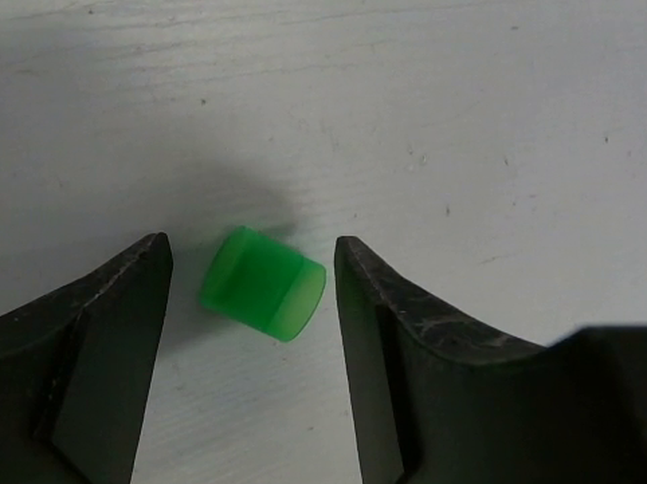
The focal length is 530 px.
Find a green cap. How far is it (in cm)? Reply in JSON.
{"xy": [263, 284], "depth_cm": 15.3}
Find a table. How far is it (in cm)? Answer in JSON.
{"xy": [387, 22], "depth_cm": 16.5}
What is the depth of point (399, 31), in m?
0.17
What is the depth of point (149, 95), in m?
0.14
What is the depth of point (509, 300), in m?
0.21
